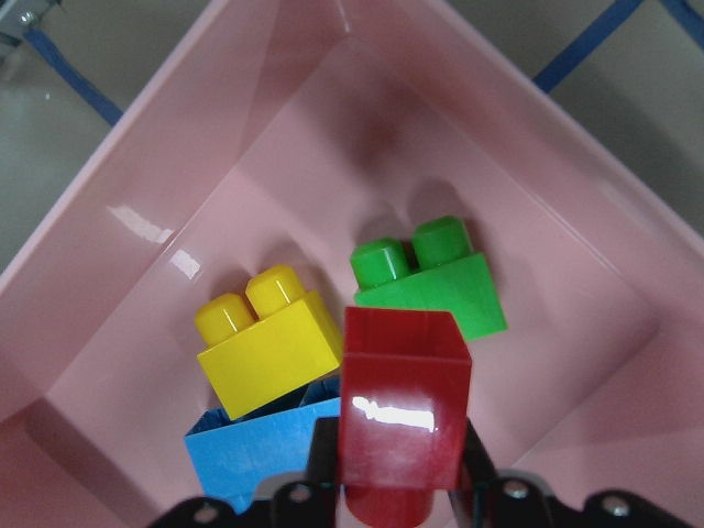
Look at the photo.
The green block is positioned to the gripper's right.
Aiming the end effector at the green block requires, in the camera image, a move up.
The approach-axis offset between the TCP and the green block is 7.3cm.
